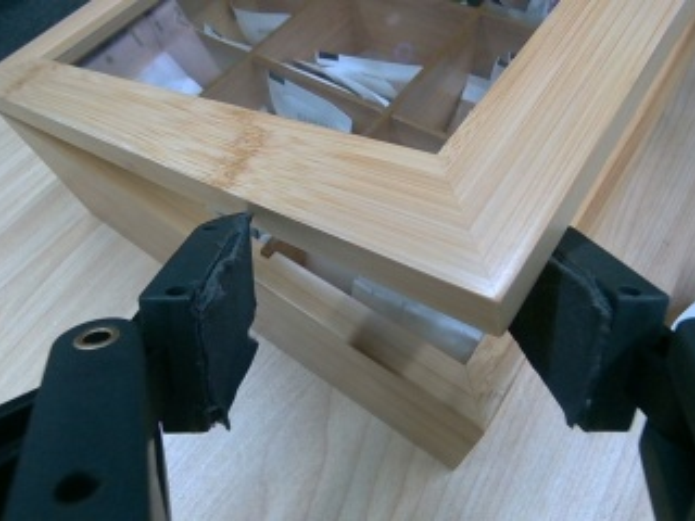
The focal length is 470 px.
Query: From where the camera stands, is pixel x=381, y=133 or the box wall seen at x=365, y=359 closer?
Result: The box wall seen at x=365, y=359, by the look of it.
Query: How far is pixel x=457, y=48 from where the picture was taken?
Result: 19.3 centimetres.
Query: Please give distance of pixel x=253, y=94 from pixel x=381, y=133.
Result: Approximately 6.8 centimetres.
Query: How far off is pixel x=253, y=94 from whoever took this picture?
Result: Its depth is about 20.4 centimetres.
Query: How far apart are the box wall seen at x=365, y=359 and pixel x=457, y=48 in real space, point to point?
Result: Close to 13.6 centimetres.
